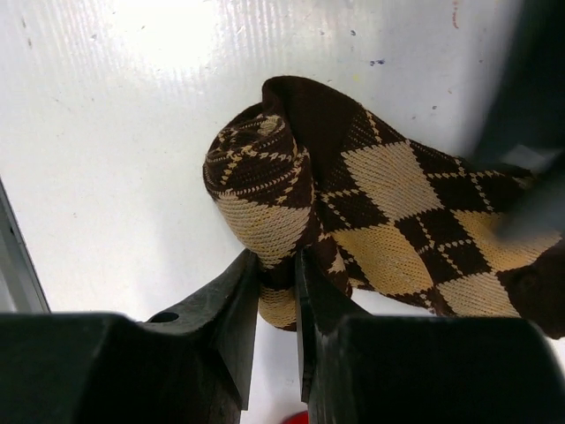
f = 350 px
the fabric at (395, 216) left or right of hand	right
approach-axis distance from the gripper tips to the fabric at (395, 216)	15 millimeters
